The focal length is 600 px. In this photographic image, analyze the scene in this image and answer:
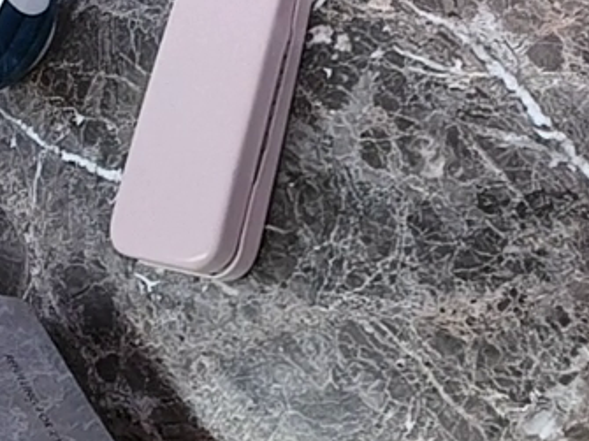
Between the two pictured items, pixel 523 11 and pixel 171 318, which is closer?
pixel 523 11

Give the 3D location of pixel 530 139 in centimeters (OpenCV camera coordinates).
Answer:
(9.4, -3.1, 22.5)

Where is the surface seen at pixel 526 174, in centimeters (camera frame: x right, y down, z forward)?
(9.1, -1.7, 22.3)

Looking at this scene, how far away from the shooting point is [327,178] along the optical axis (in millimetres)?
265

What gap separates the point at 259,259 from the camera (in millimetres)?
272

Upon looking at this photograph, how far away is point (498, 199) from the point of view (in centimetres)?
22.6

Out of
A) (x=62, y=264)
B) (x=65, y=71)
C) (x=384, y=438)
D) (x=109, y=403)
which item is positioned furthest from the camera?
(x=65, y=71)

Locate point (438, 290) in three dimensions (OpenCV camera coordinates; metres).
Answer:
(0.056, 0.027, 0.229)

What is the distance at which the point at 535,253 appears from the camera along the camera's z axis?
214 millimetres

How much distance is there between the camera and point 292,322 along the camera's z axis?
25.6 cm

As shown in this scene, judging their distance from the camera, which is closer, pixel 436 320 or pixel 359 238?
pixel 436 320

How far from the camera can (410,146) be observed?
25.0cm

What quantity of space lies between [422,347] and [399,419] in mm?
29

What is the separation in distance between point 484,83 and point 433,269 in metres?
0.08

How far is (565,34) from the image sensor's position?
8.92 inches

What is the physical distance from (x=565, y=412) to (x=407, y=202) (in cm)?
10.4

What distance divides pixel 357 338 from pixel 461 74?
119 mm

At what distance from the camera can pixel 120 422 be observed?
0.29 meters

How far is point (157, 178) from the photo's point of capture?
0.27 meters

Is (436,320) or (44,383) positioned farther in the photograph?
(44,383)

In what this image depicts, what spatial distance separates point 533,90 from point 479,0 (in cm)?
5.2

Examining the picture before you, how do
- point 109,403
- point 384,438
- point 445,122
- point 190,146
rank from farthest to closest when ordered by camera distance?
point 109,403, point 190,146, point 445,122, point 384,438

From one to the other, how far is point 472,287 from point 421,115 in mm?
77
